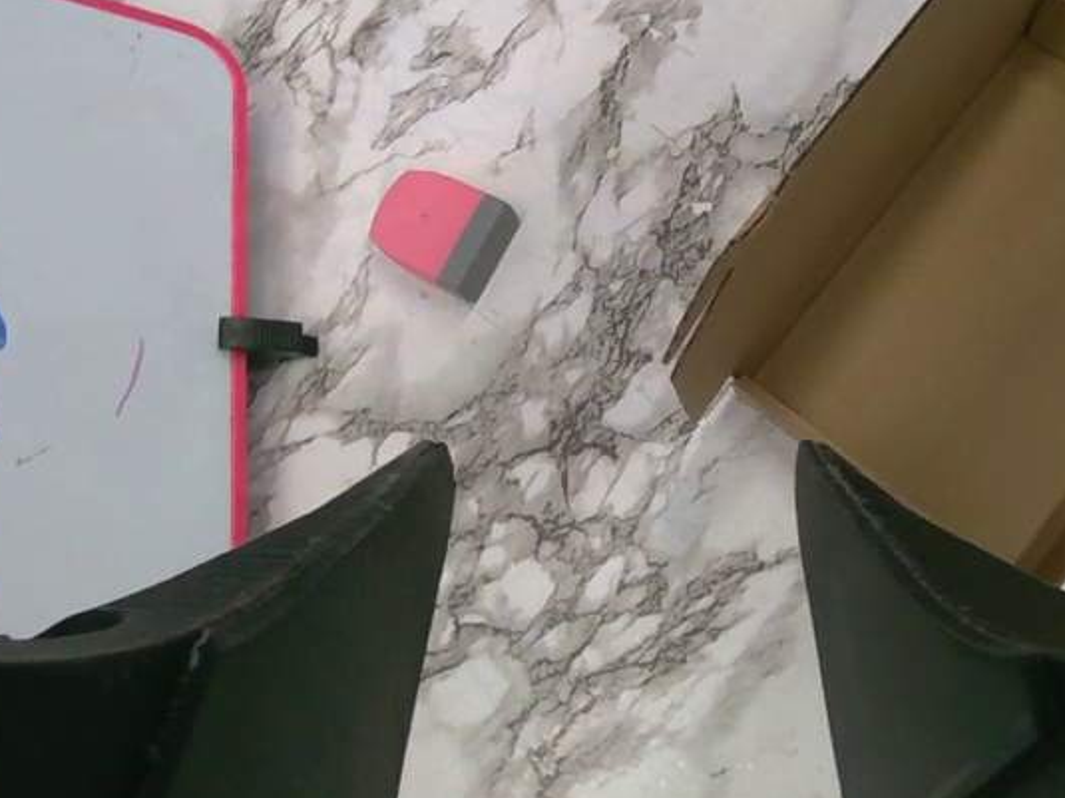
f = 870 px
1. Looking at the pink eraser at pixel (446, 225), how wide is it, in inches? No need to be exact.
roughly 2 in
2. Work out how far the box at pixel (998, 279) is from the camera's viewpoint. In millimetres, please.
Around 343 mm.
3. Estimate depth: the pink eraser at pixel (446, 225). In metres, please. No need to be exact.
Looks like 0.35 m.
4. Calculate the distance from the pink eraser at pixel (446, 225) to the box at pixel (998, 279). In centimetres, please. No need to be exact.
approx 22 cm
